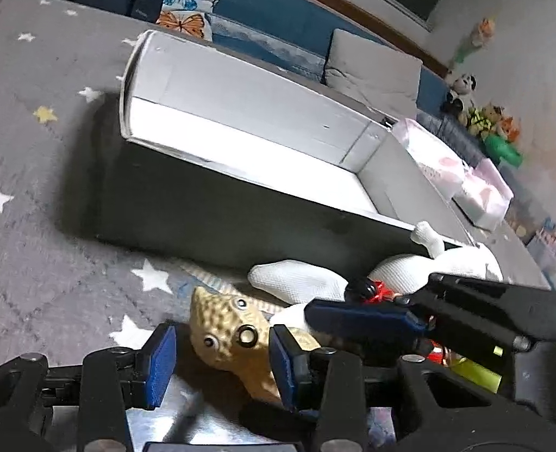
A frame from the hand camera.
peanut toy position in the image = [240, 352]
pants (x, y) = no pants in view
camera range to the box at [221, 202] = 21.7 cm
